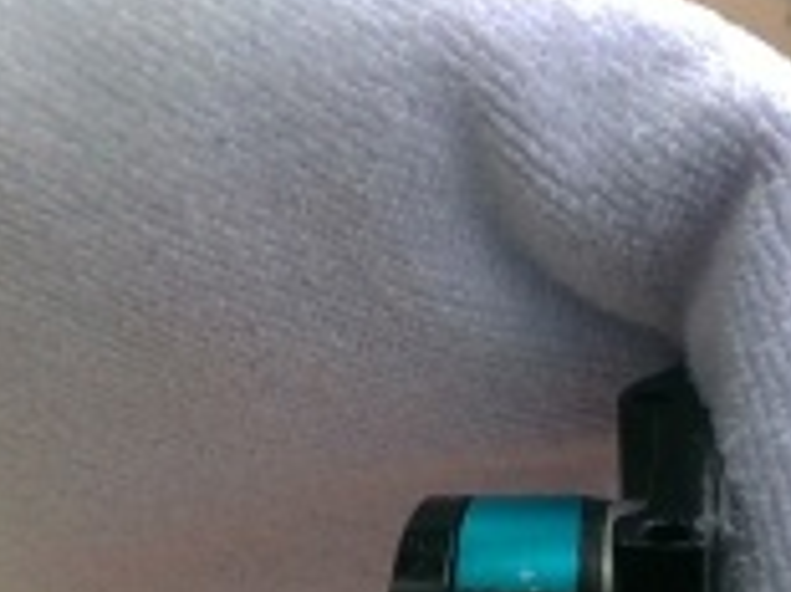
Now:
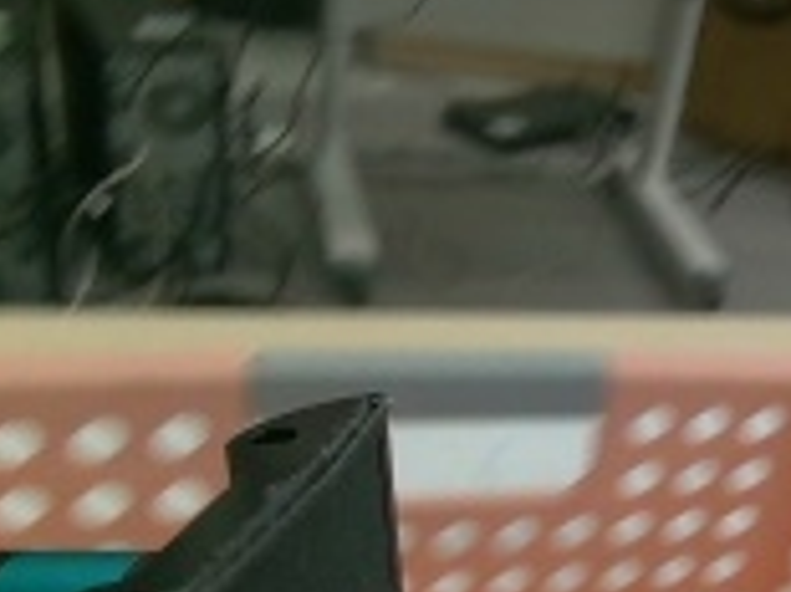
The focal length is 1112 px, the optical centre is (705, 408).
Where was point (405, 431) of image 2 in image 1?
out of view
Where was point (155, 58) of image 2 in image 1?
out of view
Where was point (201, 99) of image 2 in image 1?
out of view
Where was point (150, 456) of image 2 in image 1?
out of view
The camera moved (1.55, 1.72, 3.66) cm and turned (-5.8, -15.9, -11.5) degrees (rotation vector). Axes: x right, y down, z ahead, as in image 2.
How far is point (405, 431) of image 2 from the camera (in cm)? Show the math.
In image 1: out of view, so can't triangulate
Depth ≈ 36.4 cm
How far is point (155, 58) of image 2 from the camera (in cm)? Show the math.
In image 1: out of view, so can't triangulate
Depth ≈ 153.8 cm
